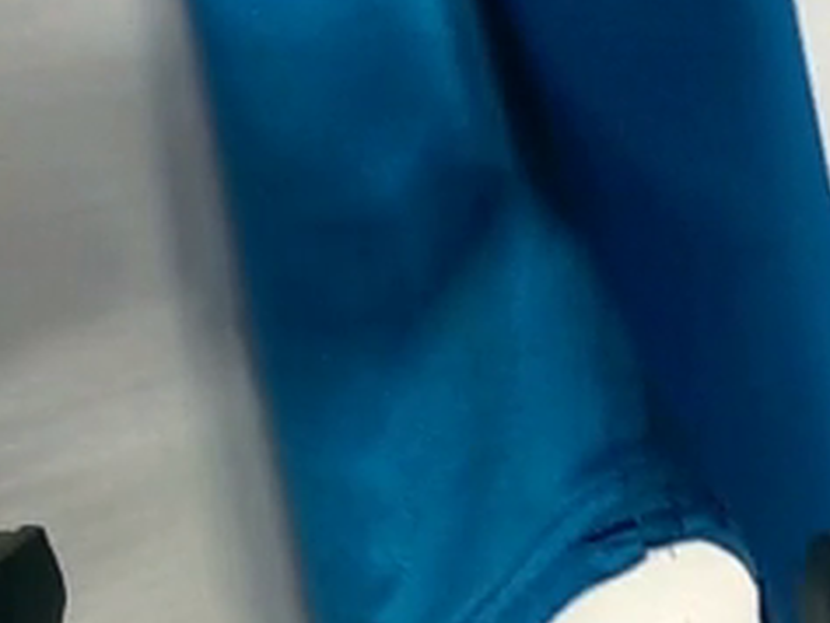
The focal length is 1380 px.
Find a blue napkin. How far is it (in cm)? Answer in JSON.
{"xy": [565, 334], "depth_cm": 20.7}
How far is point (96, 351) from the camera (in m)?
0.17
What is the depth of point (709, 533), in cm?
24.1
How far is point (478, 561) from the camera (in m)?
0.21
